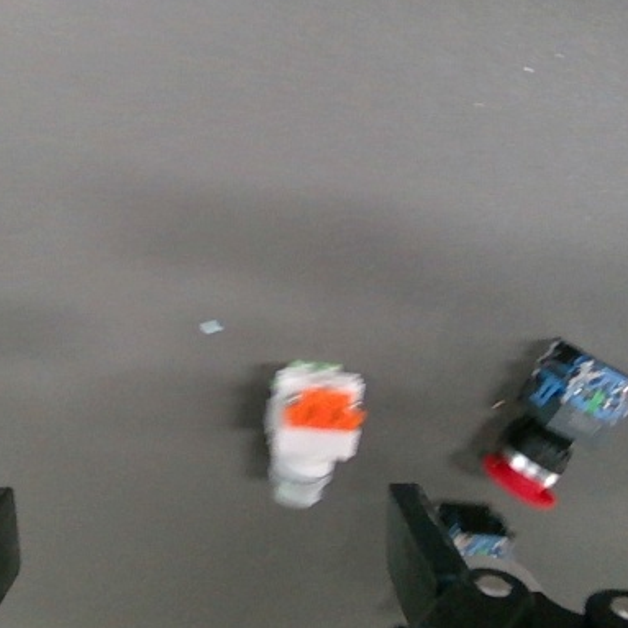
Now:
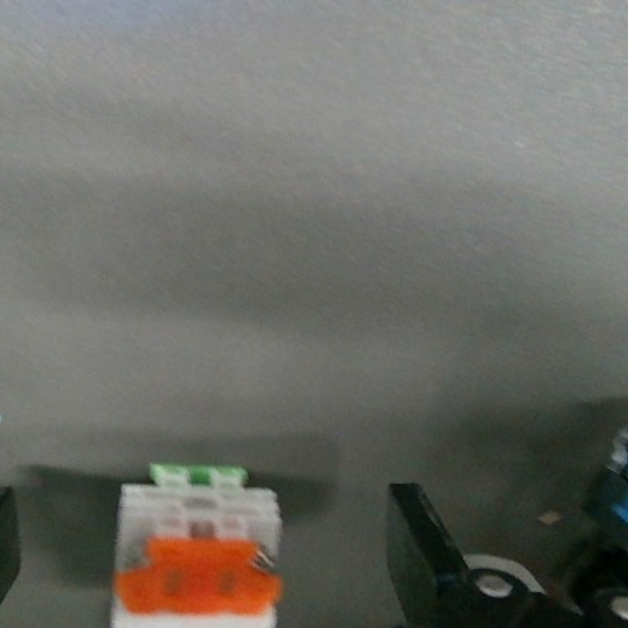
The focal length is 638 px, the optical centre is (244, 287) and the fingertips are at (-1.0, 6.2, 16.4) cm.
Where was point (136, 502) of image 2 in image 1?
[290, 374]
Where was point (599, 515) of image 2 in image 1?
[524, 401]
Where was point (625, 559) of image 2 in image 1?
[534, 423]
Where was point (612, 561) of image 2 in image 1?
[529, 425]
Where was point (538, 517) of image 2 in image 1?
[493, 405]
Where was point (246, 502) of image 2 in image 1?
[346, 377]
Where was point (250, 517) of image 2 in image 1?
[348, 384]
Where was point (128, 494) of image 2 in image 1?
[282, 372]
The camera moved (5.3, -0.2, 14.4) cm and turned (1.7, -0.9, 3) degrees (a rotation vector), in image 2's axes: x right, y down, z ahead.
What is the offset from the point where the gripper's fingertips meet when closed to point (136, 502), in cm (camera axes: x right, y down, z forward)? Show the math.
In image 1: (290, 374)
Lens distortion: small
Without the rotation = (290, 374) rotated by (-1.7, 0.9, -3) degrees = (305, 391)
Parallax in x = 305 - 136 = 169 px
Pixels from centre = 305 - 244 = 61 px
Depth = (focal length * move right - pixels from centre * move ahead) / parallax = (638 * 5.3 - 61 * 14.4) / 169 = (3381.4 - 878.4) / 169 = 2503 / 169 = 14.8 cm
Right of the camera = (x - centre x) * depth / focal length = (136 - 244) * 14.8 / 638 = -2.5 cm
Down from the camera = (y - centre y) * depth / focal length = (502 - 287) * 14.8 / 638 = 5.0 cm
Offset = (right, down, depth) - fingertips = (-2.5, 5.0, 14.8) - (-1.0, 6.2, 16.4) = (-1.5, -1.2, -1.6) cm
Between the fingers? maybe
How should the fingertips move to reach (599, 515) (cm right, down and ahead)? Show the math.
In image 1: (524, 401)
Lens distortion: small
Without the rotation = (524, 401) rotated by (-1.7, 0.9, -3) degrees = (544, 406)
Parallax in y = 406 - 515 = -109 px
Pixels from centre = 406 - 287 = 119 px
Depth = (focal length * move down - pixels from centre * move ahead) / parallax = (638 * (-0.2) - 119 * 14.4) / (-109) = (-127.6 - 1713.6) / (-109) = -1841.2 / (-109) = 16.9 cm
Right of the camera = (x - centre x) * depth / focal length = (599 - 244) * 16.9 / 638 = 9.4 cm
Down from the camera = (y - centre y) * depth / focal length = (515 - 287) * 16.9 / 638 = 6.0 cm
Offset = (right, down, depth) - fingertips = (9.4, 6.0, 16.9) - (-1.0, 6.2, 16.4) = (10.4, -0.2, 0.5) cm
Between the fingers? no
